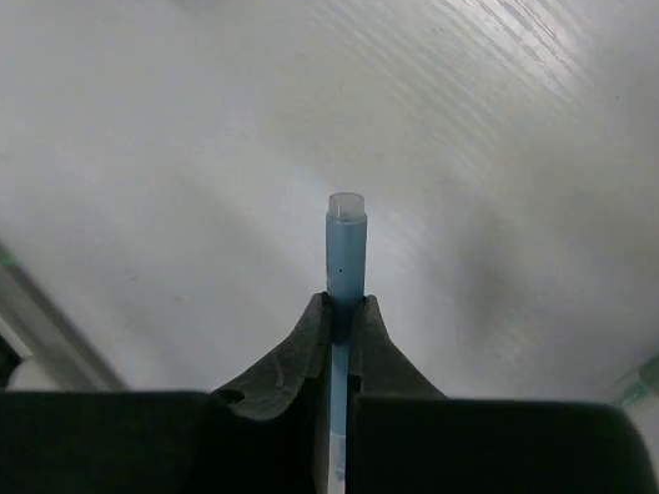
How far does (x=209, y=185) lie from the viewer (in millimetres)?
261

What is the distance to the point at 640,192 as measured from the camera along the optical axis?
163mm

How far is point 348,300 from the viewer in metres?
0.136

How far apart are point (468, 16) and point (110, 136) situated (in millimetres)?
209

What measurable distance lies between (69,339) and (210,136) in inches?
8.81

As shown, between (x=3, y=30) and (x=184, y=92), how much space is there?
144 mm

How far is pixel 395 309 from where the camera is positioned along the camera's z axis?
22.8cm

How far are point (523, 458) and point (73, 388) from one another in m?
0.441

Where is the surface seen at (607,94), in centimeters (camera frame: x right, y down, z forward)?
(9.5, -5.2, 16.0)

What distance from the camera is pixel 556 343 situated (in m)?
0.195

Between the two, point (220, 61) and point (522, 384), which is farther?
point (220, 61)

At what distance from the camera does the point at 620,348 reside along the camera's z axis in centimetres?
18.3

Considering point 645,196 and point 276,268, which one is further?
point 276,268

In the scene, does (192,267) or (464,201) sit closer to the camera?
(464,201)

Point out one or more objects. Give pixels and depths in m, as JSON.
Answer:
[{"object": "blue pen", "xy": [346, 256], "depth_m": 0.132}]

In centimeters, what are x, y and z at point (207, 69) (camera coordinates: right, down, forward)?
(-5.8, -8.6, 23.9)

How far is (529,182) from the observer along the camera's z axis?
0.594 feet

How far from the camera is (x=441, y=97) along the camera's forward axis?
0.188 m
